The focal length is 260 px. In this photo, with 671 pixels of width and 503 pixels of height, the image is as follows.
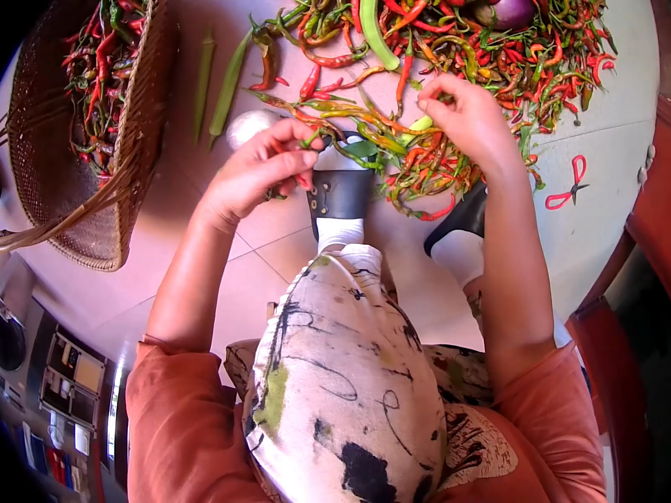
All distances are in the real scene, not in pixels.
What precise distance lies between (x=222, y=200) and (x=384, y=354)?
19.7cm

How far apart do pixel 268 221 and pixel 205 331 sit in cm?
25.7

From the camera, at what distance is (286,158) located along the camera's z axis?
21.9 cm

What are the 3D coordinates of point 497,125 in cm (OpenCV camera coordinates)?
(14.8, -11.9, 18.4)

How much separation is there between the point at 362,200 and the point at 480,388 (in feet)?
1.113

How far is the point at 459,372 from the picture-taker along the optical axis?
33.3cm

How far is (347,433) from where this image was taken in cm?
9.5

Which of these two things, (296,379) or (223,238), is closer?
(296,379)

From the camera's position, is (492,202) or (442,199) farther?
(442,199)

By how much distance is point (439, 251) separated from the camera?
49.0 cm

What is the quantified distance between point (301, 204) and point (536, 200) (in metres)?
0.518

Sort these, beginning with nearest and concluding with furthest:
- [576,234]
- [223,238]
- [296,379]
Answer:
[296,379] → [223,238] → [576,234]

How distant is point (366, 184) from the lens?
380 mm

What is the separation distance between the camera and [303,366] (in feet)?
0.426

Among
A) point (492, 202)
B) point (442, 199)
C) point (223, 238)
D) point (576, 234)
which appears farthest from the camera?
point (576, 234)

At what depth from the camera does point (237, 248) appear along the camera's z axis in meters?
0.520

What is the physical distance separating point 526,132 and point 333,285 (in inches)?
17.17

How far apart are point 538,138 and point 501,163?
305 millimetres

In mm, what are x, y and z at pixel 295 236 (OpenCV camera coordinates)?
(-81, -29, 525)

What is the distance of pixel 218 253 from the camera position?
0.855ft

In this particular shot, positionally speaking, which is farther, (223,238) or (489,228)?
(223,238)

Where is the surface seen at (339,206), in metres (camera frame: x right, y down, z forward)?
(0.005, -0.067, 0.381)

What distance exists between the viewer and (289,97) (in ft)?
1.031
